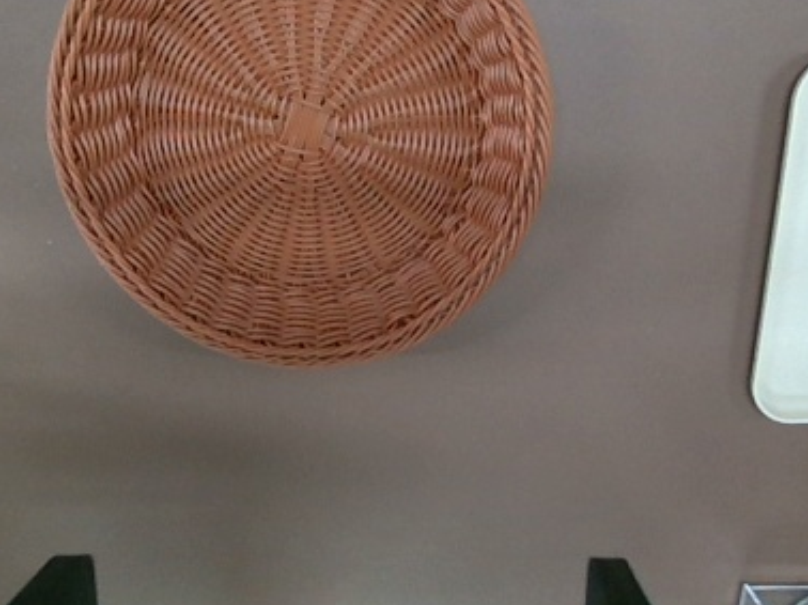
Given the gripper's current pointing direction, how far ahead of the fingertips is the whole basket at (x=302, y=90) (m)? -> Roughly 0.377 metres
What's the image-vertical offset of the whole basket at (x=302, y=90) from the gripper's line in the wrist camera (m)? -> Up: 0.124 metres
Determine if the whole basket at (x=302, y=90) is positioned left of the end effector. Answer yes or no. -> Yes
